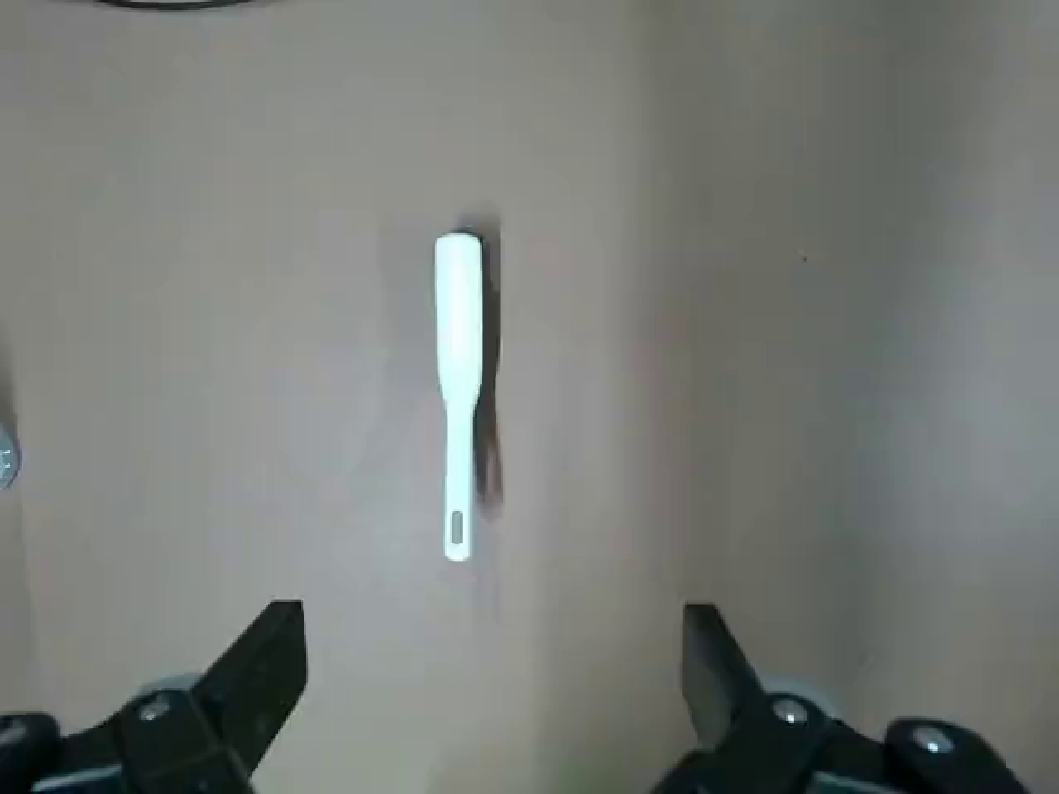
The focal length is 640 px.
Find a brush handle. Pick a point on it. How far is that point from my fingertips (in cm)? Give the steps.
Where the fingertips would meet: at (498, 614), depth ≈ 15.6 cm
Brush handle: at (460, 414), depth ≈ 56.0 cm
Ahead = object depth − fingertip depth = 56.0 − 15.6 = 40.4 cm
Right of the fingertips ≈ -5.4 cm
Down from the fingertips ≈ -4.4 cm
Straight-line distance = √(ahead² + right² + down²) = √(40.4² + (-5.4)² + (-4.4)²) = 41.0 cm
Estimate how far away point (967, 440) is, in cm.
59.7
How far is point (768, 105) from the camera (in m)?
0.56
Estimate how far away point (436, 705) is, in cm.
64.9
